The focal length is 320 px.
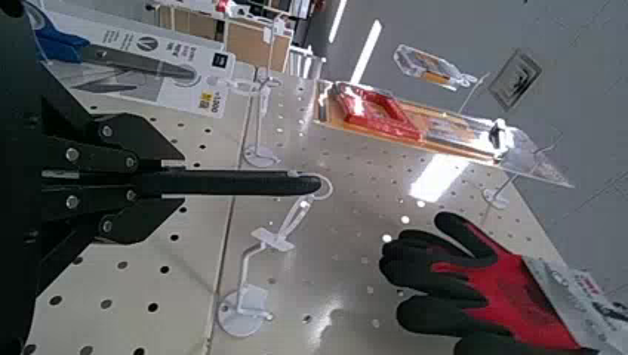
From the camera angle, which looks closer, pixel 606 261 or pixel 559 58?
pixel 606 261

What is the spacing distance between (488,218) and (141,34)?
431 millimetres

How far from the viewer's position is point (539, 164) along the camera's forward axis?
0.353 meters

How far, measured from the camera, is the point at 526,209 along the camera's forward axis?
448 millimetres

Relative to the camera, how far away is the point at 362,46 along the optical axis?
280.7 cm

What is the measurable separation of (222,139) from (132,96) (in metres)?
0.115

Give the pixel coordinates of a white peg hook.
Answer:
(291, 216)

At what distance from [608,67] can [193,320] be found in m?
1.921

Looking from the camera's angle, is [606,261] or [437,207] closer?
[437,207]

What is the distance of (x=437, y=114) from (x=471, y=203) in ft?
0.428

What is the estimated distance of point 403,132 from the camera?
30.4 centimetres

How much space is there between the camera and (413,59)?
0.442 metres

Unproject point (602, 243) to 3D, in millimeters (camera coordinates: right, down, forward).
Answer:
(1208, 270, 1339)

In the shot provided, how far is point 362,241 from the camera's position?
12.45 inches

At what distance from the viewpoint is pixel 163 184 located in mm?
121

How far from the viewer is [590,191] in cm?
141.4

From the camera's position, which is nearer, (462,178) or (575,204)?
(462,178)

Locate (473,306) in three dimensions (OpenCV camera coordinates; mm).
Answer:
(100, 81, 202)
